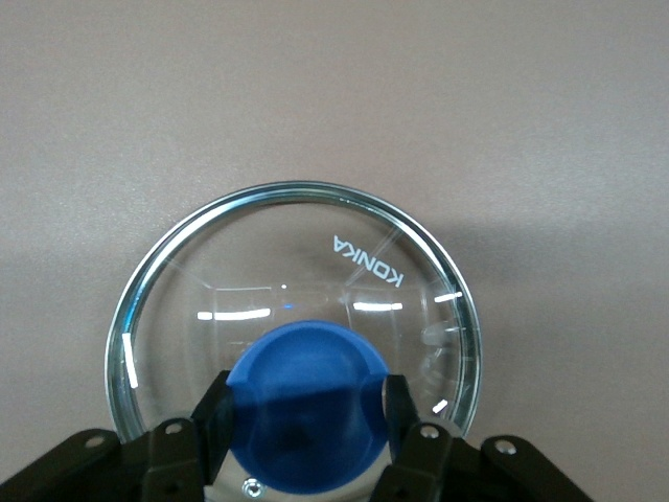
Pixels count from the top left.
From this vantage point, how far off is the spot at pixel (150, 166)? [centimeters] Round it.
19 centimeters
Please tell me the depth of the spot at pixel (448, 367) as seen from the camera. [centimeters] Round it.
20 centimeters
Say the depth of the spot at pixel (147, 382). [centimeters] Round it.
19 centimeters
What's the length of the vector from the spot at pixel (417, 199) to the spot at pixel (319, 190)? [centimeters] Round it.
5 centimeters
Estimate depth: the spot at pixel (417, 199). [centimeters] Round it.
21 centimeters
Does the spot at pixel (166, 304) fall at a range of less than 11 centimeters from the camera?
no
